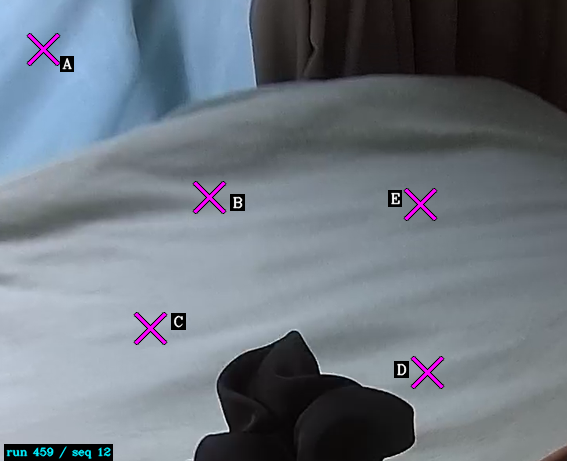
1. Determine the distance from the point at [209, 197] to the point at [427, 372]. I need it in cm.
~25.1 cm
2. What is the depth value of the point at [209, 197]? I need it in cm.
~42.4 cm
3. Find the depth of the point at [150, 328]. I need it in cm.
~29.9 cm
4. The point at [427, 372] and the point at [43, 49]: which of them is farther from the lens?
the point at [43, 49]
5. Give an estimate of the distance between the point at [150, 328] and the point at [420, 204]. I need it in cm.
~23.9 cm
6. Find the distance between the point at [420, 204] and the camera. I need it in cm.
~39.5 cm
